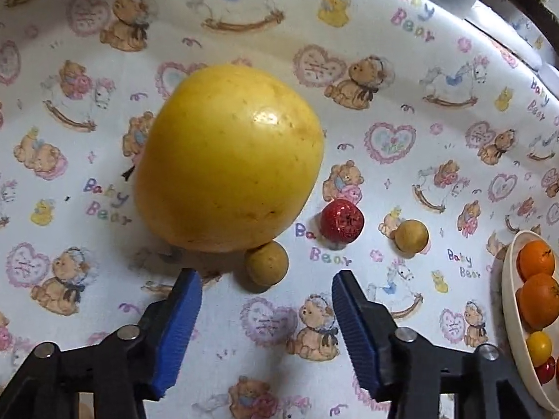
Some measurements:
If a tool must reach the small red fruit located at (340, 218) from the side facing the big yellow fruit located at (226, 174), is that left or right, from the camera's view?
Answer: left
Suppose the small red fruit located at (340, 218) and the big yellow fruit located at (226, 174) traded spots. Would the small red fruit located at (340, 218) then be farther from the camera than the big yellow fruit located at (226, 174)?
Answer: no
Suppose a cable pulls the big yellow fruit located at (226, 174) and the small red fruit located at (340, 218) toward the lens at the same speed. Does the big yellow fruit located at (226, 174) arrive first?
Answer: yes
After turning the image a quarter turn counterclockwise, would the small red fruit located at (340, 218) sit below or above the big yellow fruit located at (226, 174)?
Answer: above
